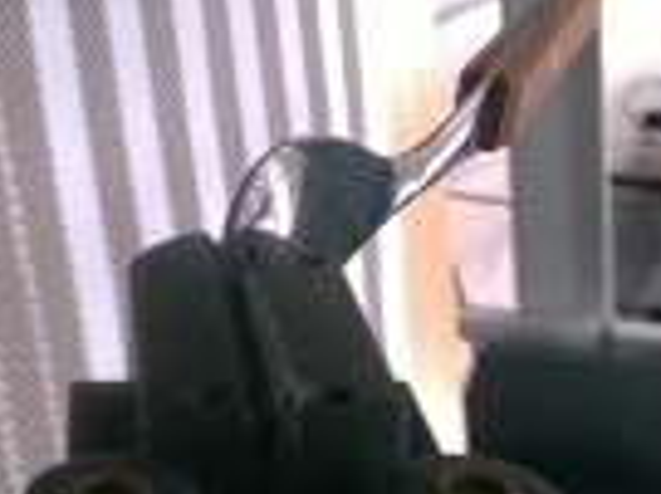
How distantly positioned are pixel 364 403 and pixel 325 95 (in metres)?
0.205

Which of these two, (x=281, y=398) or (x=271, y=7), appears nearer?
(x=281, y=398)

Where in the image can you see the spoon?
(394, 183)

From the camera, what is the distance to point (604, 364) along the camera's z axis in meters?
2.124

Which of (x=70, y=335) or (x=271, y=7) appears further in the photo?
(x=271, y=7)

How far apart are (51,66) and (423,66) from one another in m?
0.176

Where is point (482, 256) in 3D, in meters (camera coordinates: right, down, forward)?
(0.340, 0.024, 2.605)

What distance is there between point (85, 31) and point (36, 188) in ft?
0.104

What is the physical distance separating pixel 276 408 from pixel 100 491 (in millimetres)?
17

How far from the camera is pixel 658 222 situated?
4258 millimetres

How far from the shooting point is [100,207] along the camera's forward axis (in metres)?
0.201

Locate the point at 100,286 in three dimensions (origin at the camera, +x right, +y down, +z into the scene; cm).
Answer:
(-4.5, 0.8, 20.3)

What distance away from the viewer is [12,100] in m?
0.178

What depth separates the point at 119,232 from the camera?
0.208 m

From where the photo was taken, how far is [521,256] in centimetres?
206.3

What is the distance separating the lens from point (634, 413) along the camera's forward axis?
2017 mm

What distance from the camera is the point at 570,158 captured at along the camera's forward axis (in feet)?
6.537

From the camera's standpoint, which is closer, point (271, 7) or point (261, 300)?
point (261, 300)
